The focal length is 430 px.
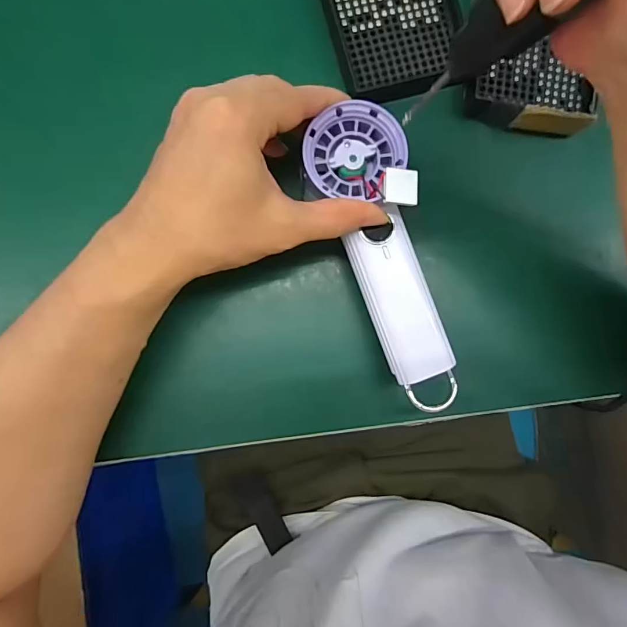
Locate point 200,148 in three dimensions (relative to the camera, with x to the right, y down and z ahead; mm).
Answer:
(-53, -77, 201)

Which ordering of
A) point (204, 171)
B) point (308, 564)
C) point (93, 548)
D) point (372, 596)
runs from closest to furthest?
point (204, 171)
point (372, 596)
point (308, 564)
point (93, 548)

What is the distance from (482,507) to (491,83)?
383mm

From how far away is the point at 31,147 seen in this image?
38.4 centimetres

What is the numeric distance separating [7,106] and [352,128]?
0.310 metres

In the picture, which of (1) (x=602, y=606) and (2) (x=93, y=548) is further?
(2) (x=93, y=548)

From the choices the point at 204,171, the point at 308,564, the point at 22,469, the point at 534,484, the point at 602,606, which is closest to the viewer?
the point at 204,171

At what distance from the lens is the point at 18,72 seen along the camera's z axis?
377mm

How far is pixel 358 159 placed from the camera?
0.869 ft

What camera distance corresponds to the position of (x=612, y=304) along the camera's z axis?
31.1cm

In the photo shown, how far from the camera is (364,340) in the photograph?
0.318 meters

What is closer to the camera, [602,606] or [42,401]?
[42,401]

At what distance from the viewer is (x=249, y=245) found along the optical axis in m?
0.230

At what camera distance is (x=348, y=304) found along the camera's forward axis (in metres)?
0.313

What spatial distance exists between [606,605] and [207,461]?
381 millimetres

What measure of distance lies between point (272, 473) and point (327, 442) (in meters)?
0.065

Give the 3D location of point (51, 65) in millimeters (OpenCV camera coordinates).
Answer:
(-243, -231, 400)

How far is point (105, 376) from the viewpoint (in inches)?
9.42

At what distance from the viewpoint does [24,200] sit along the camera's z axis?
377mm

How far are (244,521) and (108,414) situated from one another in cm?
24.8

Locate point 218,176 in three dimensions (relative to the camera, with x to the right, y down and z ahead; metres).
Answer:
(-0.045, -0.066, 0.207)

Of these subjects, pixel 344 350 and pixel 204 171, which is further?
pixel 344 350

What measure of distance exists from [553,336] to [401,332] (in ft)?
0.470
